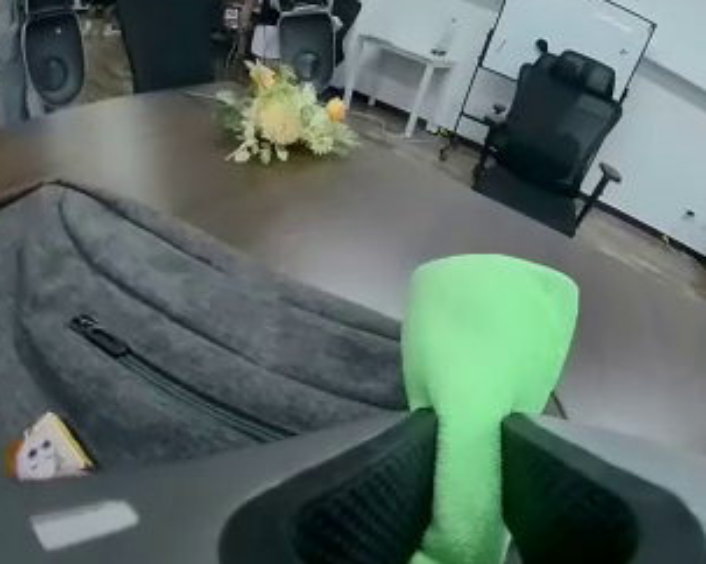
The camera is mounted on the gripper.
Operator: what depth is the spot at (646, 259) at
(A) 15.0 feet
(B) 31.6 feet
(C) 7.1 feet
(D) 66.9 feet
Robot: (C)
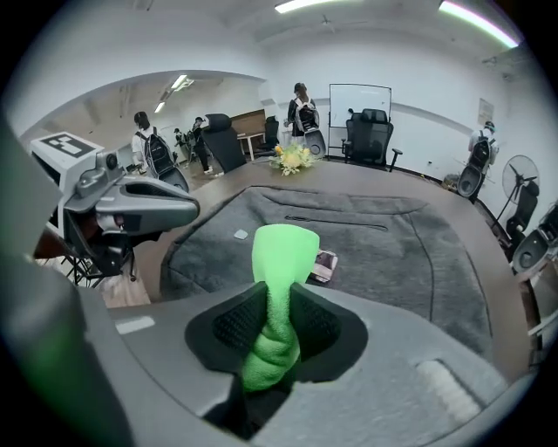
Operator: what depth is the spot at (388, 287) at
(A) 0.4 feet
(B) 0.8 feet
Robot: (A)
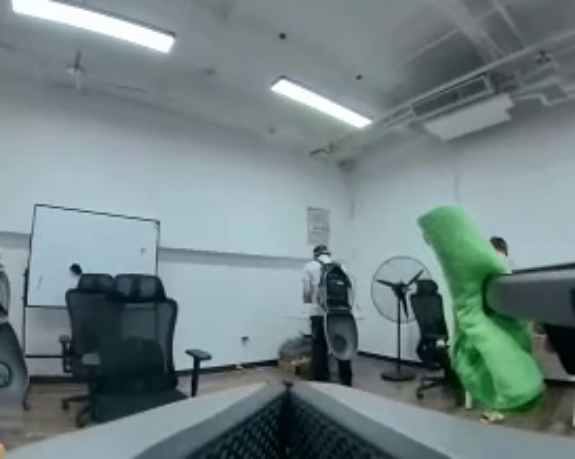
Operator: what depth is the spot at (83, 337) at
(A) 7.0 feet
(B) 4.4 feet
(C) 2.8 feet
Robot: (A)
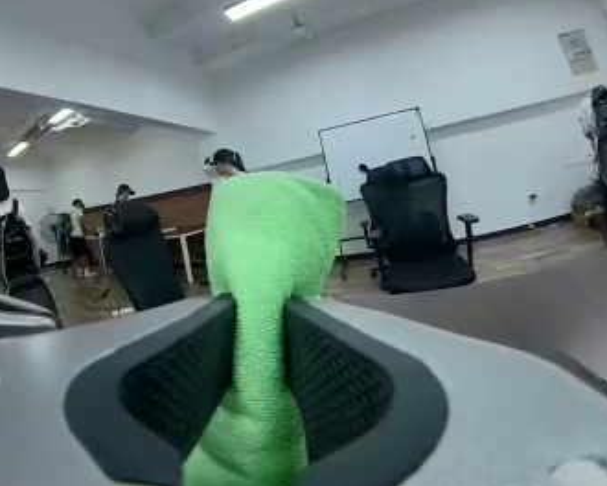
Operator: what depth is the spot at (425, 297) at
(A) 1.2 feet
(B) 2.3 feet
Robot: (B)
